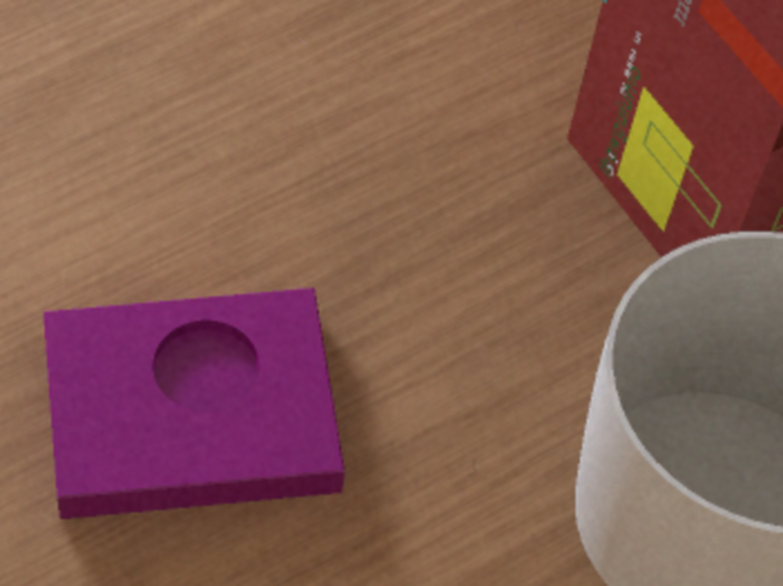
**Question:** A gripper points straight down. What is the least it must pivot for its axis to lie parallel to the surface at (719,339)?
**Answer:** roughly 4°

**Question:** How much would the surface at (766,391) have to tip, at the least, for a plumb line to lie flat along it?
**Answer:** roughly 5°

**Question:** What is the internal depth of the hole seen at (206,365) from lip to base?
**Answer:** roughly 0.4 cm

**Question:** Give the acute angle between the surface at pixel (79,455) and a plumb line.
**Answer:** roughly 90°

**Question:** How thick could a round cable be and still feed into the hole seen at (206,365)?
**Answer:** roughly 2.6 cm

